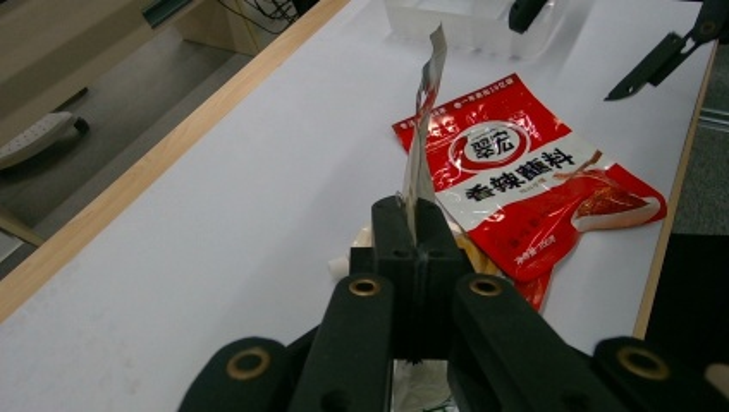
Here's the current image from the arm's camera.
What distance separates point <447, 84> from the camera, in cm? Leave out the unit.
45.5
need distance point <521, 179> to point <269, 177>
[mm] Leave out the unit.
265
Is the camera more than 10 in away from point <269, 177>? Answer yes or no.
yes
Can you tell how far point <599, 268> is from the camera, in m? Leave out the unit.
0.295
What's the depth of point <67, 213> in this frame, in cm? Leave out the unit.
135.1
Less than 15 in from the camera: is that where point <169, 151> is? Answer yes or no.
no
